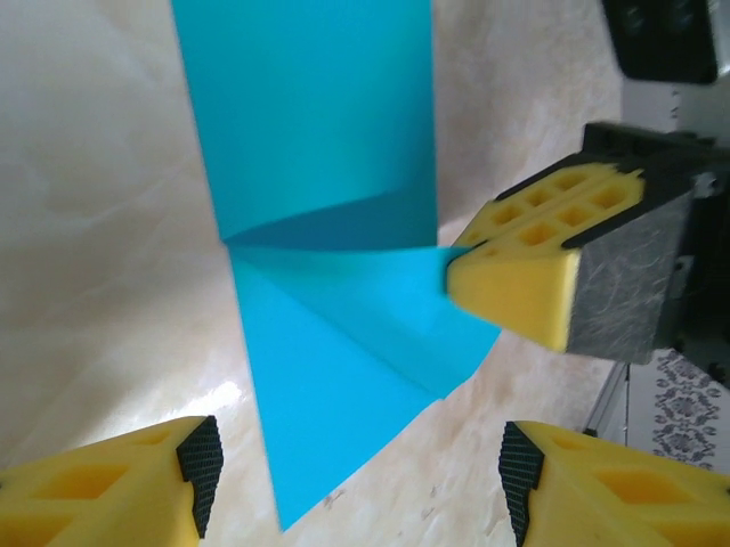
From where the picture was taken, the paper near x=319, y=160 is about fourteen centimetres away.
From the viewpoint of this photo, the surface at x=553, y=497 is seven centimetres away.
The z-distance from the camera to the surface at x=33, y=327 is nine centimetres.
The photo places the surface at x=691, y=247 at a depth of fourteen centimetres.
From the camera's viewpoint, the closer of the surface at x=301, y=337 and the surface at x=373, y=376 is the surface at x=301, y=337.
